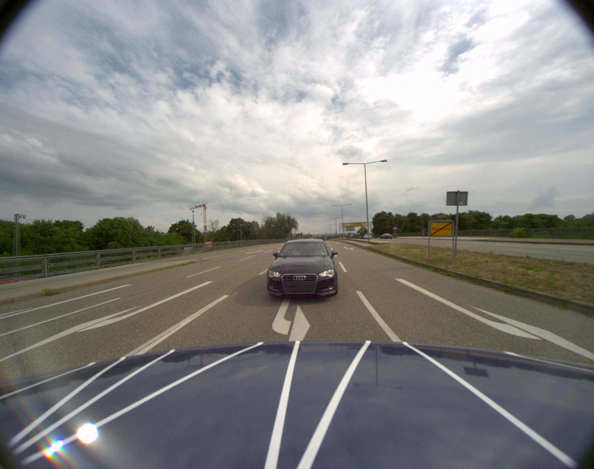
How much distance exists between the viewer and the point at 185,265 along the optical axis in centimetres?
1365

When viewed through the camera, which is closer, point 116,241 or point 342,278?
point 342,278

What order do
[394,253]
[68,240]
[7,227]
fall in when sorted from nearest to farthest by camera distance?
[394,253], [68,240], [7,227]

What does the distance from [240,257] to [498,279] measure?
51.5 ft

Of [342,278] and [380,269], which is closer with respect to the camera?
[342,278]

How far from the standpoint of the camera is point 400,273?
27.4 feet

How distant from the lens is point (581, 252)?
1168 centimetres

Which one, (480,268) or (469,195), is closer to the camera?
(480,268)

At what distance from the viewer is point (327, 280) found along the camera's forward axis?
505cm

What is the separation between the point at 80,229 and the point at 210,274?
10225cm

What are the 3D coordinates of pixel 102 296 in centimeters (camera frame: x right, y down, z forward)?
(-644, 197, 687)

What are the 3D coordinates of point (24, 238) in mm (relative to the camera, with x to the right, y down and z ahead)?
(-72851, 375, 55576)

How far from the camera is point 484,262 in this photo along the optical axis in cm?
804

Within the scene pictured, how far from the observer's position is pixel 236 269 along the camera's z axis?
1113 cm

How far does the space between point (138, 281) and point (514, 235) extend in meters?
36.4

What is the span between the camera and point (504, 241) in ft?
69.4

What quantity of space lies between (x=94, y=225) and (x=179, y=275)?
80.4 m

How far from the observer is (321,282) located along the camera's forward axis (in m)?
4.86

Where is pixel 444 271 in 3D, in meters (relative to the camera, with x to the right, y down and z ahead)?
(5.32, 1.26, 7.60)

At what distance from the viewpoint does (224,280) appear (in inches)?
330

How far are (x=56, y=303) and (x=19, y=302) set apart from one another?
1.01 metres

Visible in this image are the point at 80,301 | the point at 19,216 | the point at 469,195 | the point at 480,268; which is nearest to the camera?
the point at 80,301

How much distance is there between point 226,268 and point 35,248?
80.4 metres
